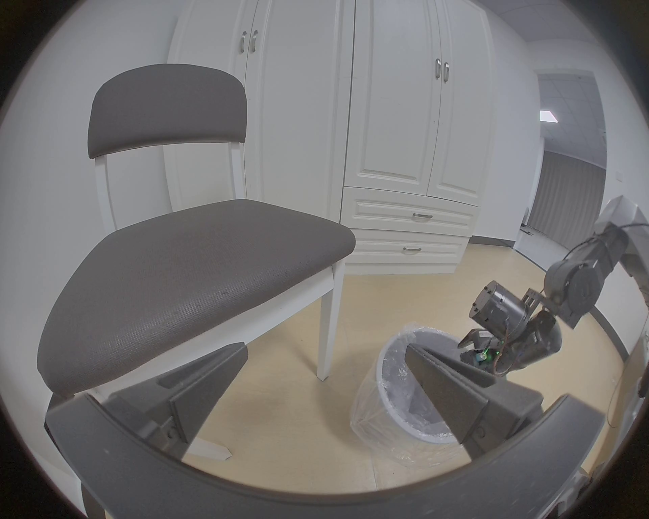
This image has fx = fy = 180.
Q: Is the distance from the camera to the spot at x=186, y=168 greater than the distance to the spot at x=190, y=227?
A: yes
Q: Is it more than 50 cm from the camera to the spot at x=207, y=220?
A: no
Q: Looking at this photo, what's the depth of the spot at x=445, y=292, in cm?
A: 81.7
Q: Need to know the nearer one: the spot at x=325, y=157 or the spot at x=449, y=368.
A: spot at x=449, y=368
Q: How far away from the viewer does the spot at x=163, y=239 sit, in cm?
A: 18.4
